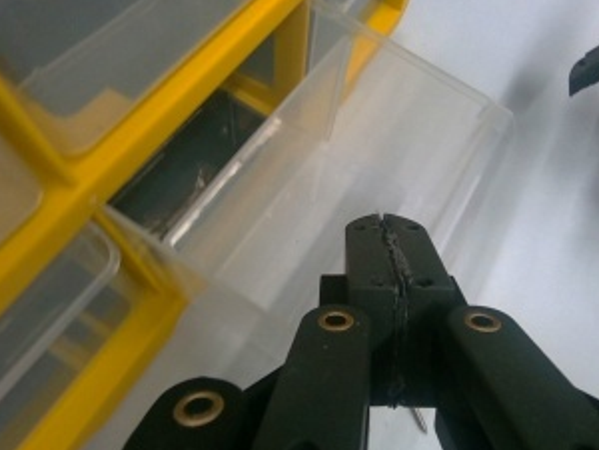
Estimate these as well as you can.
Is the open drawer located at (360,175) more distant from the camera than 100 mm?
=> Yes.
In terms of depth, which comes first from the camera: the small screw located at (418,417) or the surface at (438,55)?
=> The small screw located at (418,417) is closer to the camera.
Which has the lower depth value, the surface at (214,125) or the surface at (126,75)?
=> Pretty sure it's the surface at (126,75).
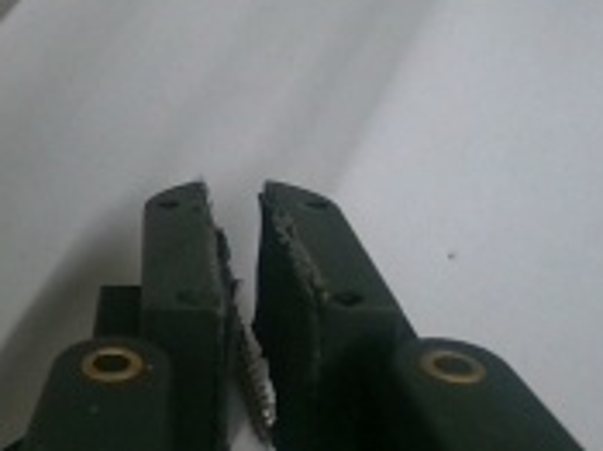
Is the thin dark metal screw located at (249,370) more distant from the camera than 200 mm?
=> No.
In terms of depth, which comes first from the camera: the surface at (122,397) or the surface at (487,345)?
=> The surface at (122,397) is closer to the camera.
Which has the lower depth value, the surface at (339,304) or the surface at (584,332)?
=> Pretty sure it's the surface at (339,304).
